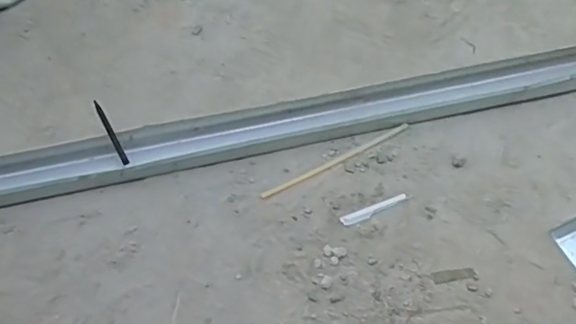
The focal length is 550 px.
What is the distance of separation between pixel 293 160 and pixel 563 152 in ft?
1.379

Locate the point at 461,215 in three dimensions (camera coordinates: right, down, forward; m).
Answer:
(0.247, 0.076, 0.790)

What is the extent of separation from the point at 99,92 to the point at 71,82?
61 mm

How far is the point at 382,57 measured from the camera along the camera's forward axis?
98.6 cm

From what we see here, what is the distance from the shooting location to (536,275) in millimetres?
735

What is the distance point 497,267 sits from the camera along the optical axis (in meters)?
0.739

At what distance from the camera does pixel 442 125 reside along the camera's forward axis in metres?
0.889

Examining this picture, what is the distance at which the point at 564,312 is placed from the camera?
705 millimetres

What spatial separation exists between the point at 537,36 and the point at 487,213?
0.427m

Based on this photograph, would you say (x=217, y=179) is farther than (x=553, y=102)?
No

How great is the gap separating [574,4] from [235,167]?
76.3 centimetres

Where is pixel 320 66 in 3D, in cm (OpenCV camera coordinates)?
(5.7, -16.8, 97.3)

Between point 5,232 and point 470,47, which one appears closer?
point 5,232

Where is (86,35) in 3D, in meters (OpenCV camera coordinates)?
(-0.370, -0.233, 1.017)

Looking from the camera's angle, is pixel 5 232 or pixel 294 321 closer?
pixel 294 321

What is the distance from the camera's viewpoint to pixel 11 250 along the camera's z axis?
75.6 cm

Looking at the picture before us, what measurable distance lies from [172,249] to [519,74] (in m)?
0.639

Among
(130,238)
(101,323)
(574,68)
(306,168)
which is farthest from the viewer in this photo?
(574,68)

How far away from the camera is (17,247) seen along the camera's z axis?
0.759 m

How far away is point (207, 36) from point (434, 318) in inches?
25.12

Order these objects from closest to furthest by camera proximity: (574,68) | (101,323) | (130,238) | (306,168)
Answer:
(101,323)
(130,238)
(306,168)
(574,68)

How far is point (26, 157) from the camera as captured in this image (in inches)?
33.27

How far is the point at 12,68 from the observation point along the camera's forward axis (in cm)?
95.8
